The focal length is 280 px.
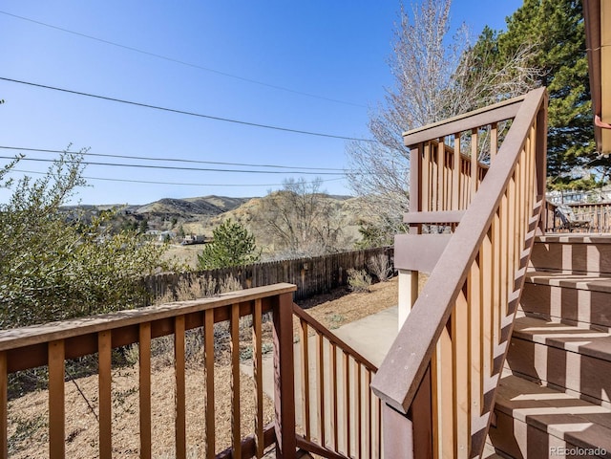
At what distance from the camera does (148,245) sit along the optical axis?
5.20m

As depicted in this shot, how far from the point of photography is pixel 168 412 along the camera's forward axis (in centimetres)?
346

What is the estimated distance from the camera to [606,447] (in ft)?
3.13

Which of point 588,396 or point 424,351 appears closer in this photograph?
point 424,351

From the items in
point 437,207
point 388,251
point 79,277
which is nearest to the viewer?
point 437,207

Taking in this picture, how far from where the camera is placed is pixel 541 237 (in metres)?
2.01

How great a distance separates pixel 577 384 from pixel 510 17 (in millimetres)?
14651

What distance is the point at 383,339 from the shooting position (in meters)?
5.34

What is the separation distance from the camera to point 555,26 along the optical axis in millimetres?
10133

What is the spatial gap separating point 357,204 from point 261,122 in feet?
21.9

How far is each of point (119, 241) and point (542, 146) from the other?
5.36m

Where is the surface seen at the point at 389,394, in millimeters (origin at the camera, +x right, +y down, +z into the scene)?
(194, 382, 661)

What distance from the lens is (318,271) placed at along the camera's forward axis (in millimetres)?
9734

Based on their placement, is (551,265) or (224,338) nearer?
(551,265)

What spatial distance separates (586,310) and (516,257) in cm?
45

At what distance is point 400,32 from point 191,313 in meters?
10.1

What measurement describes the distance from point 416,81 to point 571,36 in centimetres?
718

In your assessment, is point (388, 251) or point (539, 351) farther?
point (388, 251)

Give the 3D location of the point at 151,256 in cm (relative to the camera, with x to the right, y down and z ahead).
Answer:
(-279, 49, 516)

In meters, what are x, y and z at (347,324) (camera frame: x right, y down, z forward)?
(0.92, 2.11, 6.34)

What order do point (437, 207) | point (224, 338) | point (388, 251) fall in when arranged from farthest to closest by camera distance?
point (388, 251) → point (224, 338) → point (437, 207)

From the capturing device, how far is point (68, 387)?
409 cm

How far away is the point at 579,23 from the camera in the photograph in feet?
34.3
